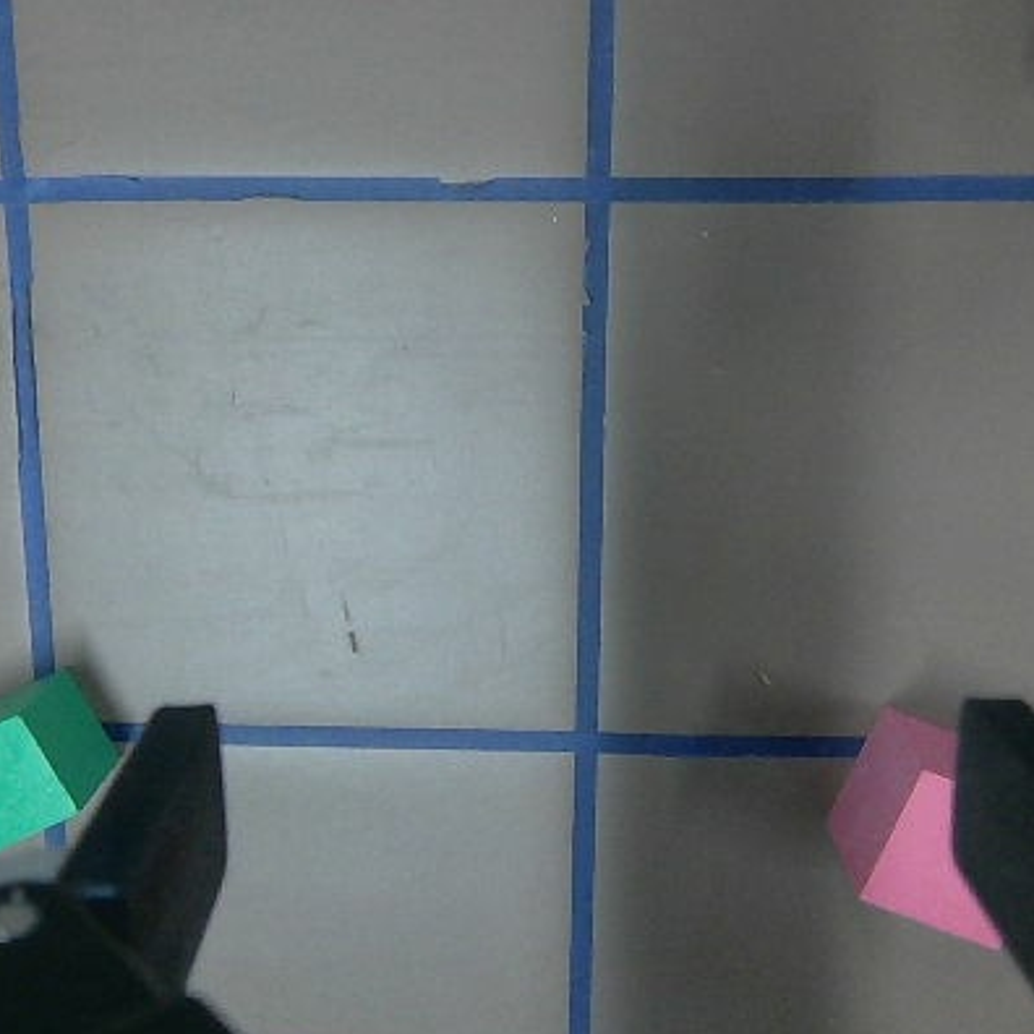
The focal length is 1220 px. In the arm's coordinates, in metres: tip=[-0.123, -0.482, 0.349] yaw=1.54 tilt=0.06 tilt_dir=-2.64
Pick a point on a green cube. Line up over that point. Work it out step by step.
Green cube: pixel (22, 766)
Going straight down, the gripper lands at: (570, 388)
Error right in the image ~ -0.224 m
Error up in the image ~ -0.148 m
Image right, in the arm's axes = (cos(yaw), sin(yaw)) = (cos(1.54), sin(1.54)) = (0.031, 1.000)
Image up, in the arm's axes = (-sin(yaw), cos(yaw)) = (-1.000, 0.031)
Move = error right * image right + error up * image up = -0.224 * (0.031, 1.000) + (-0.148) * (-1.000, 0.031) = (0.141, -0.229) m
Goal = tip + move = (-0.123, -0.482) + (0.141, -0.229) = (0.018, -0.711) m
Distance to move = sqrt(0.141**2 + (-0.229)**2) = 0.269 m
Lined up before the move (within 0.02 m)? 0.269 >= 0.02, so no
